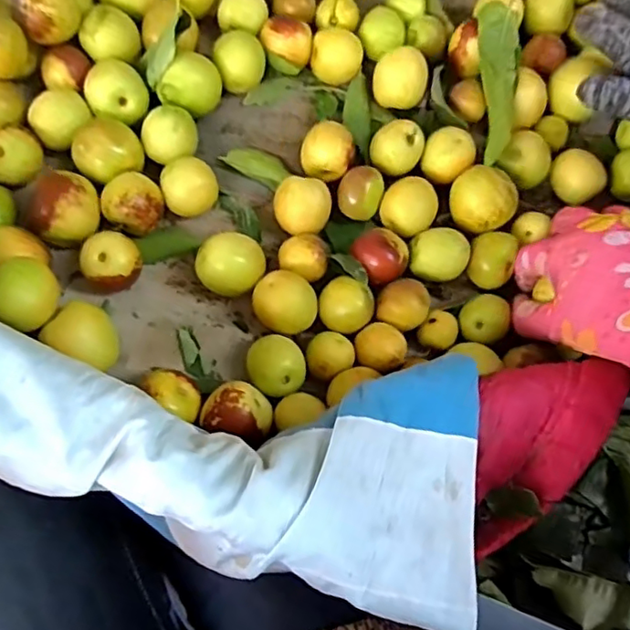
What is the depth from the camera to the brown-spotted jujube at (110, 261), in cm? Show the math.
Opposite edges: (78, 261), (142, 261)
Actual size across the line of sight: about 3.8 cm
Apparent size = 142 - 78 = 64 px
Focal length: about 590 px
Distance = focal length * actual size / apparent size = 590 * 3.8 / 64 = 35.0 cm
